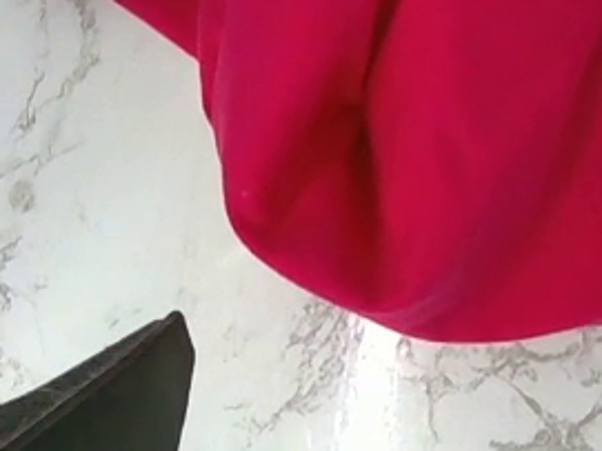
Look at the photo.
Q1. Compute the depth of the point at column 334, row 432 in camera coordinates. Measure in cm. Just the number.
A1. 31.2

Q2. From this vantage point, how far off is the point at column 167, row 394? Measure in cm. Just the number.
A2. 14.3

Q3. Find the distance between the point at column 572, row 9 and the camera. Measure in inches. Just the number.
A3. 8.5

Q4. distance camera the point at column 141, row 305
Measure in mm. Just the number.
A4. 348

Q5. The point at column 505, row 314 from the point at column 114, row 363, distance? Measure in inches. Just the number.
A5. 6.2

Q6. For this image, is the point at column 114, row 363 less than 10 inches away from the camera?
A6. yep

